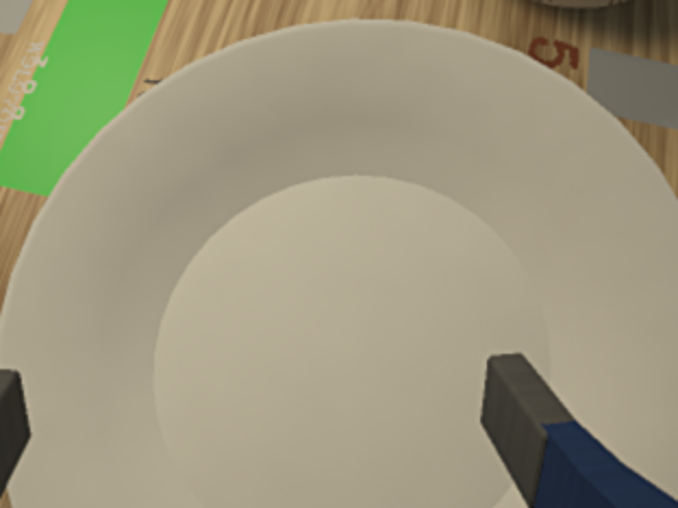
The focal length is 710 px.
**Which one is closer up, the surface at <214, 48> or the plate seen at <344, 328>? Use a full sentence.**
Of the surface at <214, 48> and the plate seen at <344, 328>, the one in front from the camera's view is the plate seen at <344, 328>.

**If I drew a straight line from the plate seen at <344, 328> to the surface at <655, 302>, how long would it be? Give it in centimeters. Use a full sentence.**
Taking depth into account, the plate seen at <344, 328> and the surface at <655, 302> are 8.7cm apart.

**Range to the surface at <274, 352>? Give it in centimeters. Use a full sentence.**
Looking through the camera, the surface at <274, 352> is about 20.0cm away.

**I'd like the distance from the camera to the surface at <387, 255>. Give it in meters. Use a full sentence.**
From where the picture was taken, the surface at <387, 255> is about 0.205m away.

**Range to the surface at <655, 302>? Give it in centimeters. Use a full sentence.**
The z-distance from the camera to the surface at <655, 302> is 17.8cm.

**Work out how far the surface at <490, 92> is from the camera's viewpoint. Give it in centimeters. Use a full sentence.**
The surface at <490, 92> sits 20.1cm from the camera.

